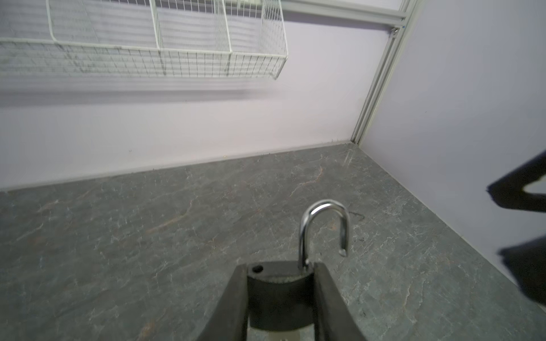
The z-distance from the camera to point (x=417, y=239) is 461mm.
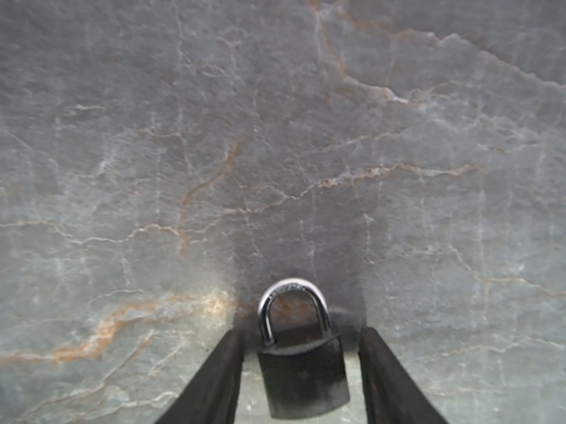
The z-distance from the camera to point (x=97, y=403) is 108mm.
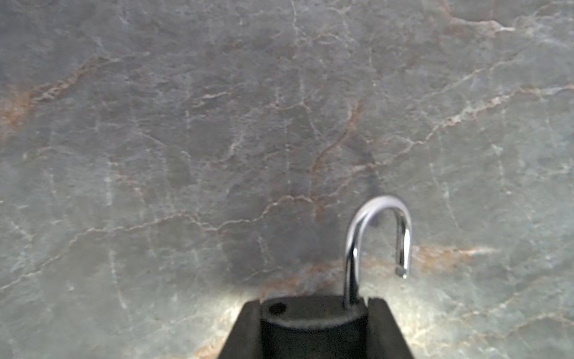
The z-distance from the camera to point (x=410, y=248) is 117mm.
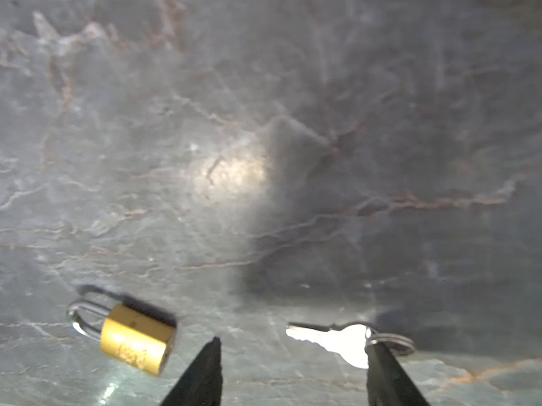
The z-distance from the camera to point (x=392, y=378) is 74mm.
